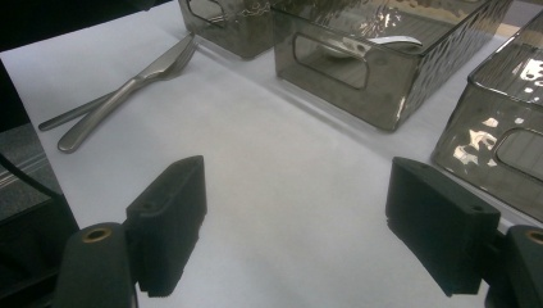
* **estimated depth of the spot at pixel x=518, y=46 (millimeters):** 238
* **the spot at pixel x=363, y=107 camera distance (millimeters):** 252
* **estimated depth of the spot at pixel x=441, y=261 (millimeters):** 68
